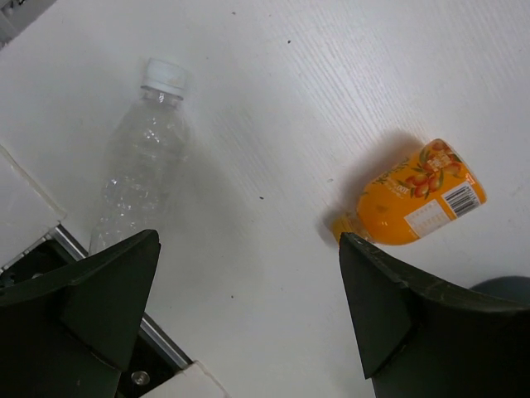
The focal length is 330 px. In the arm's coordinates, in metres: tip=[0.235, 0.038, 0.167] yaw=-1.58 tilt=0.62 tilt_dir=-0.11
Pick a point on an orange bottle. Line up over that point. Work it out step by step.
Orange bottle: at (418, 199)
Spot straight below the gripper: (242, 175)
Offset right in the image: about 0.133 m
Offset up in the image: about -0.008 m
Image right, in the arm's axes = (cos(yaw), sin(yaw)) = (cos(-1.58), sin(-1.58)) = (-0.009, -1.000)
Image up, in the arm's axes = (-sin(yaw), cos(yaw)) = (1.000, -0.009)
Move = offset right * image right + offset up * image up = 0.133 * (-0.009, -1.000) + (-0.008) * (1.000, -0.009) = (-0.009, -0.133) m
New position = tip + move = (0.235, 0.038) + (-0.009, -0.133) = (0.226, -0.095) m
Distance to move = sqrt((-0.009)^2 + (-0.133)^2) = 0.133 m
Lined up already (within 0.02 m)? 0.133 >= 0.02, so no
